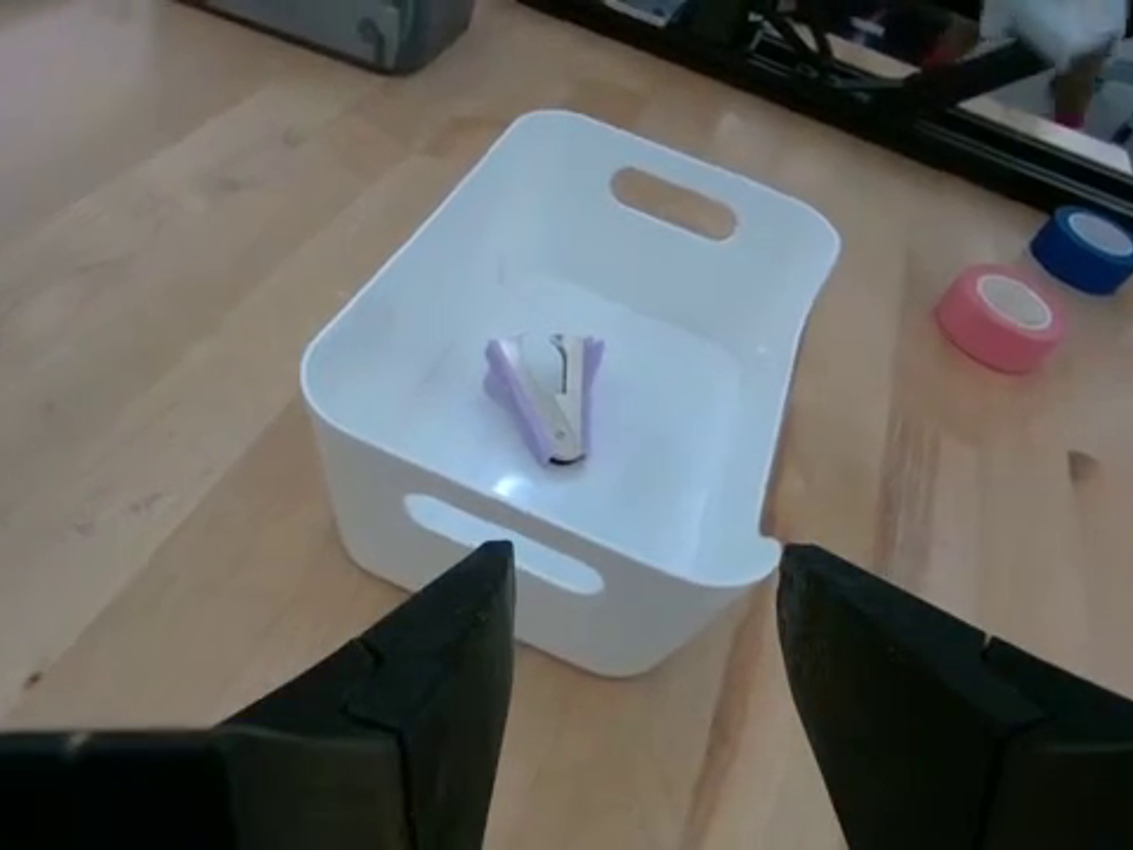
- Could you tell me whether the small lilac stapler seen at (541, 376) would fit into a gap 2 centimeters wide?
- no
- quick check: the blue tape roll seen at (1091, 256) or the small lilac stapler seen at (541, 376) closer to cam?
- the small lilac stapler
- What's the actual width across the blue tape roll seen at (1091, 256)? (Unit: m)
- 0.058 meters
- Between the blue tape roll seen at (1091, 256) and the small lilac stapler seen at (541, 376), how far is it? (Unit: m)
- 0.385 meters
